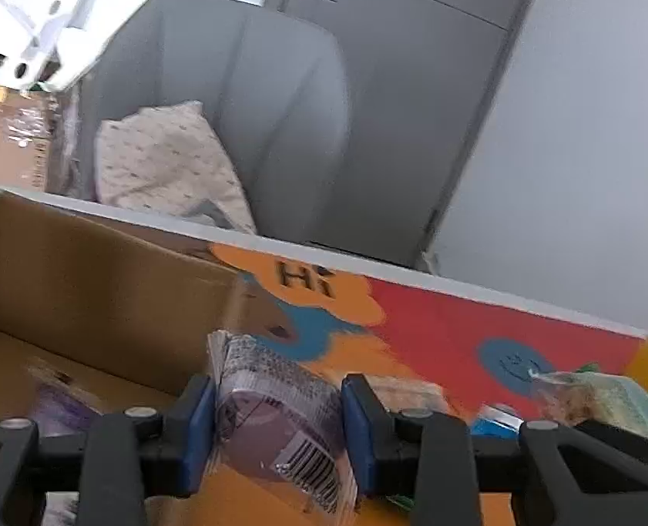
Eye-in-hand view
Estimate how far pixel (431, 185) lies from pixel (335, 501) in the physical scene. (in cm) Roughly is fine. Answer in JSON.
Answer: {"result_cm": 209}
Estimate the distance from the camera to pixel (465, 302). (in cm) Roughly is fine. Answer in JSON.
Answer: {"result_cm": 59}
I'd like the distance from the camera to pixel (614, 312). (in cm) Roughly is fine. Answer in JSON.
Answer: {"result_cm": 117}
Find the difference in distance from the camera, pixel (431, 185) versus pixel (335, 501). (in cm) Roughly is fine. Answer in JSON.
Answer: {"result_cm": 202}
distance from pixel (614, 312) to pixel (494, 450) in cm? Roughly is fine. Answer in JSON.
Answer: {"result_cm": 124}
